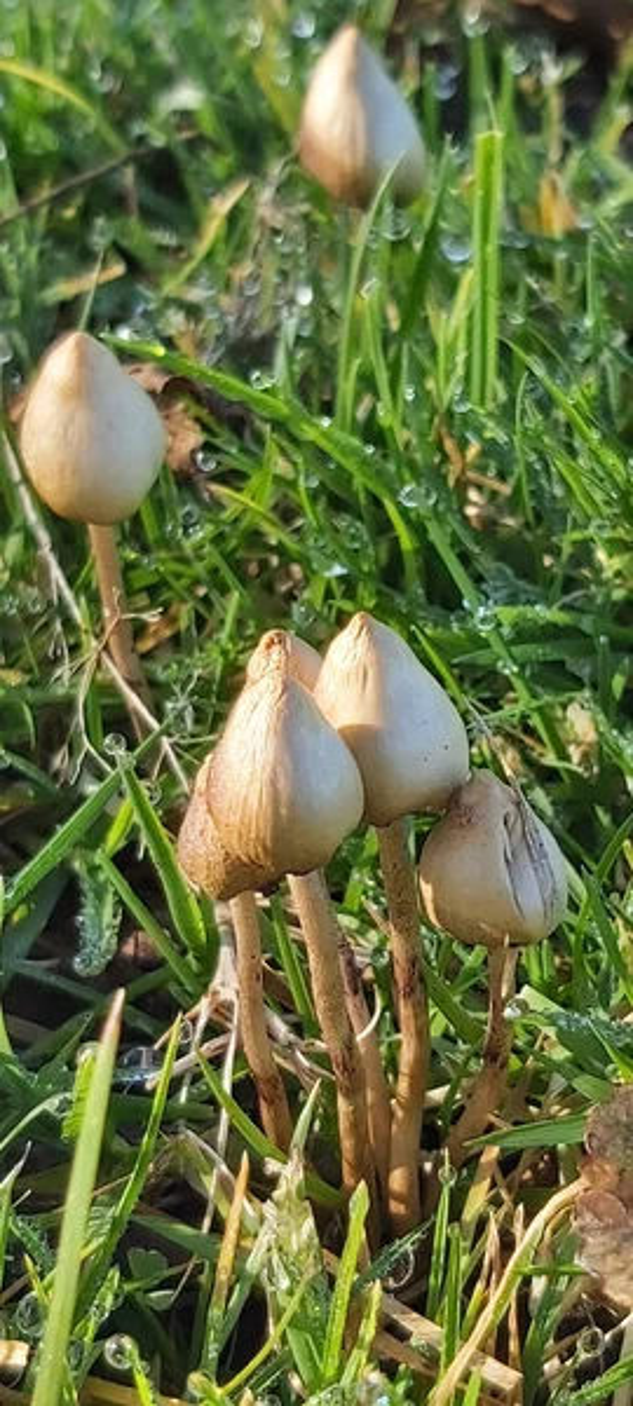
### How far away from the viewer does the conical mushroom cap seen at x=282, y=779 sit?
[A] 444 mm [B] 746 mm [C] 157 mm [D] 264 mm
C

### closest to cam between point x=5, y=945 and the psilocybe mushroom seen at x=399, y=788?
[A] point x=5, y=945 [B] the psilocybe mushroom seen at x=399, y=788
B

### What distance is there between the mushroom stem seen at x=406, y=1022 and the mushroom cluster seen at x=301, y=823?
[A] 54 mm [B] 29 mm [C] 102 mm [D] 15 mm
B

### Tell me if the mushroom stem seen at x=406, y=1022 is farther away than point x=153, y=556.
[A] No [B] Yes
A

